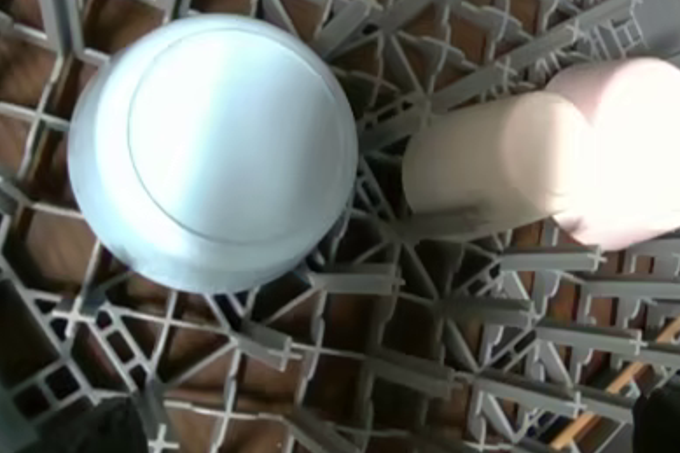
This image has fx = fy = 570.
Gripper needs to face the light blue bowl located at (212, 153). What's the shift across and up/down?
[A] left: 61 millimetres; up: 5 millimetres [B] right: 61 millimetres; up: 5 millimetres
A
gripper to the small white cup: go left or go right?
[A] right [B] left
A
